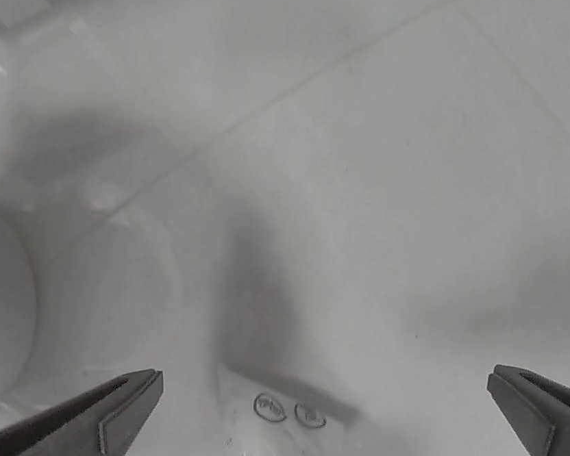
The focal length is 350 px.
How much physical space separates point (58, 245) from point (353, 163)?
0.824 feet

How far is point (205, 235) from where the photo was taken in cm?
27.0

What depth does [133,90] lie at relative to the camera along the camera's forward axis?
0.29 m

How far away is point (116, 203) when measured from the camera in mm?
273

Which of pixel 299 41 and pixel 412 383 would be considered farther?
pixel 299 41

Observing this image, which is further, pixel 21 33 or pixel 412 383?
pixel 21 33

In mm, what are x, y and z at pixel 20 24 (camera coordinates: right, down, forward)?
(-290, -210, 298)

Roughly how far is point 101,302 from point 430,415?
0.27 m

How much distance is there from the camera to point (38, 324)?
10.32 inches

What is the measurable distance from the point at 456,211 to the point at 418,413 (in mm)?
166

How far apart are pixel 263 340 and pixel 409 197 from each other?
6.25 inches

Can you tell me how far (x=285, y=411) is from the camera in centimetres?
22.4

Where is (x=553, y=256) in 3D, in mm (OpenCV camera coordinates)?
(238, 29, 266)

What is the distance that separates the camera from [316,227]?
270 mm

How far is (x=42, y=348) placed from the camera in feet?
0.85

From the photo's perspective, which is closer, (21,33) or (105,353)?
(105,353)

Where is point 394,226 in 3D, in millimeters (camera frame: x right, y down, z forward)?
(85, 0, 270)

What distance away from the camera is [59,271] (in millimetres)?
267

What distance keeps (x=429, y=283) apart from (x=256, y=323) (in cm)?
13.7

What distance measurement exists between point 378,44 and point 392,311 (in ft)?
0.77

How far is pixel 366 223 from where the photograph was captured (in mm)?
270
